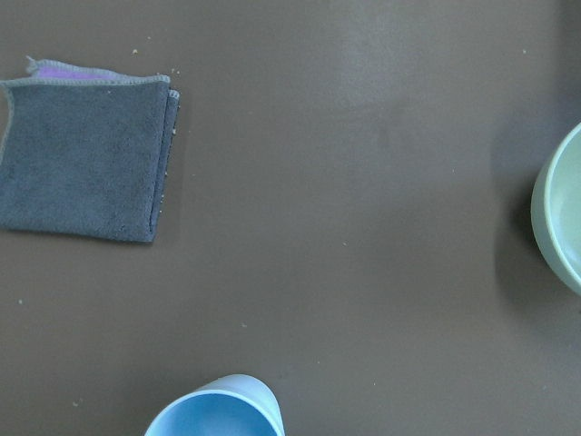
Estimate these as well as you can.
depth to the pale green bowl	28.9 centimeters.
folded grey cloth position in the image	<86, 158>
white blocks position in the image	Can't see any white blocks.
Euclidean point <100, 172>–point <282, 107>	14.3 centimeters.
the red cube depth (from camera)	Red cube not found.
